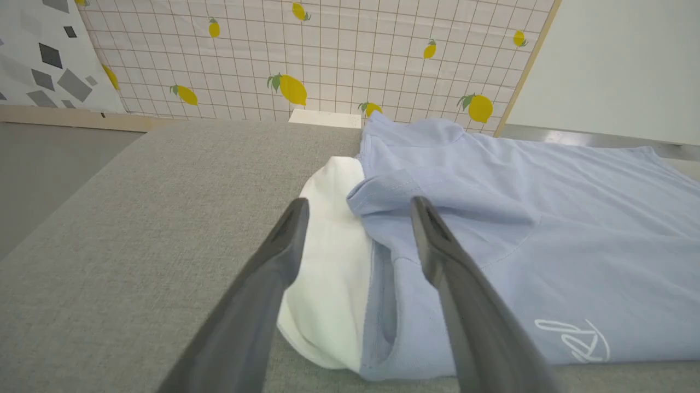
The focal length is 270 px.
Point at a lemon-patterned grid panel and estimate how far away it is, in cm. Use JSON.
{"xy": [328, 54], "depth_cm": 75.6}
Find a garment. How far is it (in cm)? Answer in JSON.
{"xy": [519, 235], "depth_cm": 22.2}
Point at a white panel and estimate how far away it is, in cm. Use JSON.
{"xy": [333, 262], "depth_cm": 19.1}
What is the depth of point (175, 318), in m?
0.162
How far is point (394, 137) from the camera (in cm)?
34.4
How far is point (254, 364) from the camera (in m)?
0.060
